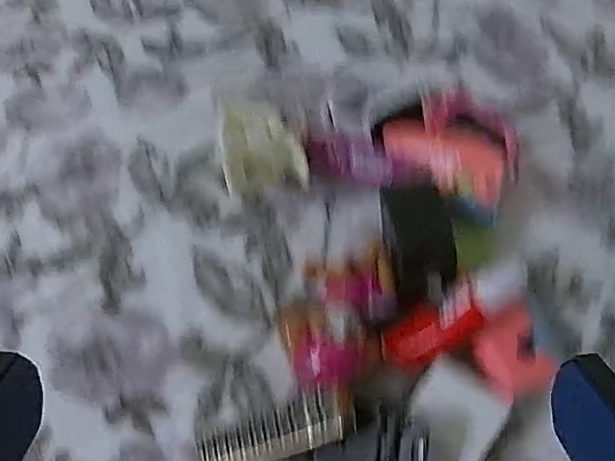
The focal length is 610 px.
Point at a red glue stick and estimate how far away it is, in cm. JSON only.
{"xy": [435, 328], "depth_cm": 27.5}
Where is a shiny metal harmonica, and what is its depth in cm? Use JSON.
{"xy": [314, 418], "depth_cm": 24.7}
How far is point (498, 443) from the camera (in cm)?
26.8
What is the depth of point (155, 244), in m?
0.344
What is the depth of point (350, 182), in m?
0.356
